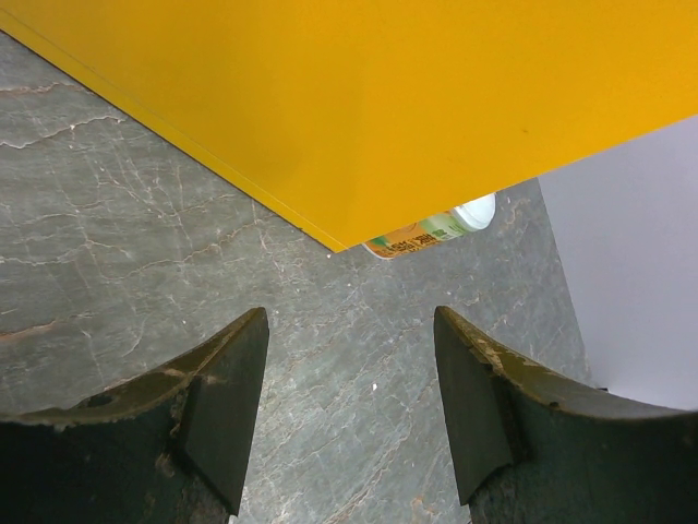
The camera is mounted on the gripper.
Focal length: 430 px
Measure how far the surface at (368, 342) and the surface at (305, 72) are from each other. About 189mm
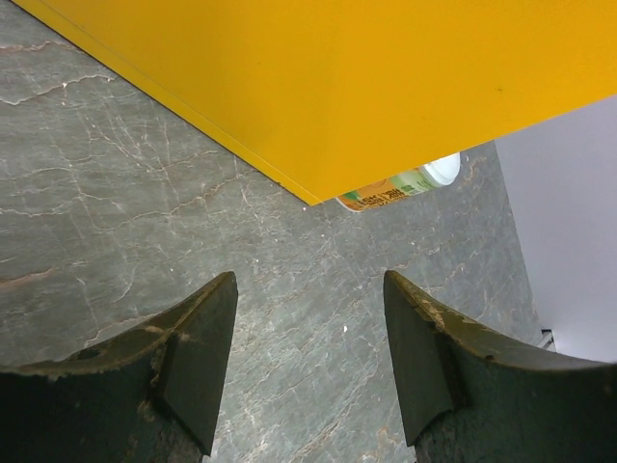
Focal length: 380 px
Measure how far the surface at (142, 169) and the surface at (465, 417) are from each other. About 188mm
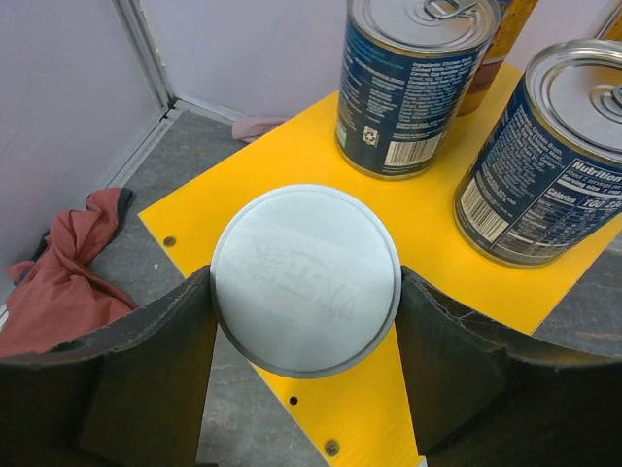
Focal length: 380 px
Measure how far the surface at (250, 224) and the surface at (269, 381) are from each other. About 128mm
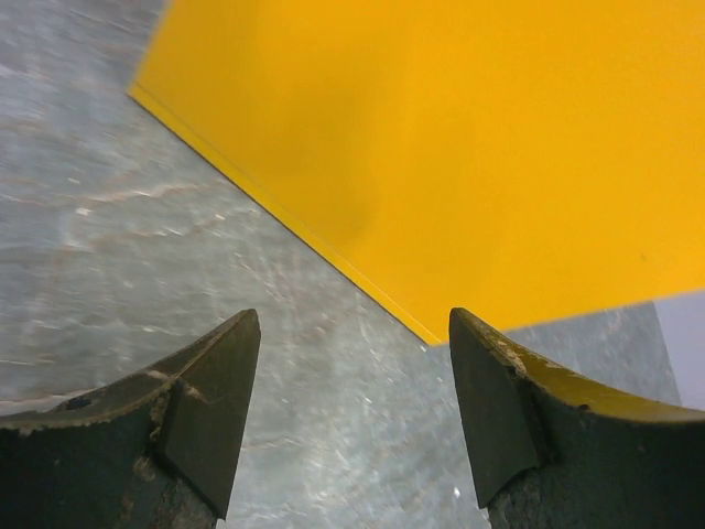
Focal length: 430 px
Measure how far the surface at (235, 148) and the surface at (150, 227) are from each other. About 58mm
